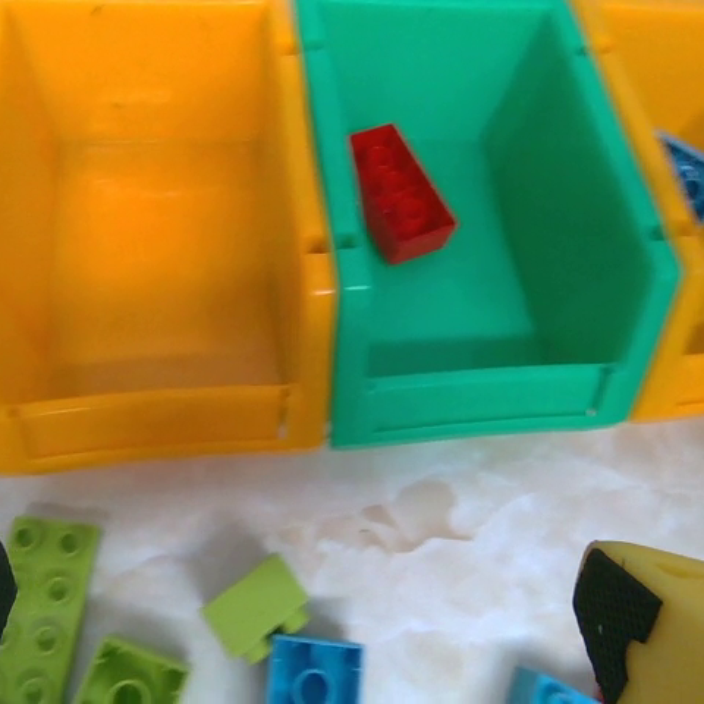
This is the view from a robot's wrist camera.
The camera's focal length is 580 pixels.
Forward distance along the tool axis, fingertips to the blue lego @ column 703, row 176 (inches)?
8.7 in

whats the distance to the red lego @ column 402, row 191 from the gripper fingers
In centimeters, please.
21.1 cm

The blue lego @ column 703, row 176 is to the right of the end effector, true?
yep

